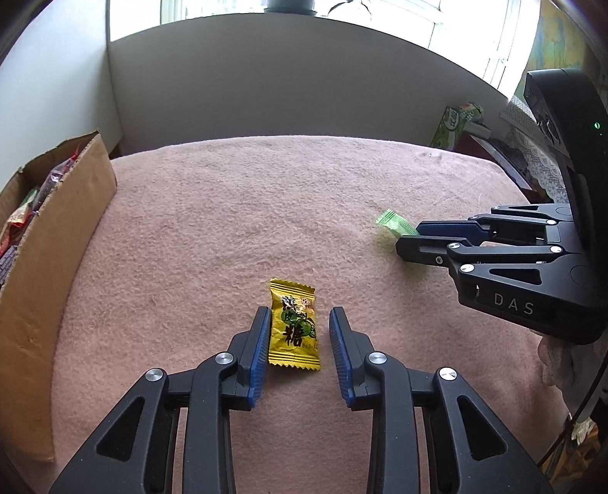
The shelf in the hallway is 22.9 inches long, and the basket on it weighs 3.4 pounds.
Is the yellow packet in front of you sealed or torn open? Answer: It looks sealed.
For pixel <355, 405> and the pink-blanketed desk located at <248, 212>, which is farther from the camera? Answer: the pink-blanketed desk located at <248, 212>
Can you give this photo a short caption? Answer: Two grippers and small snack packets
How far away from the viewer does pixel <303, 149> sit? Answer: 239 mm
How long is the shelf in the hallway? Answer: The hallway shelf is 22.9 inches long.
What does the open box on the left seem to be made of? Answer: It seems to be made of brown cardboard.
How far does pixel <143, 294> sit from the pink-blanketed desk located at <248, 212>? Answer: 94 mm
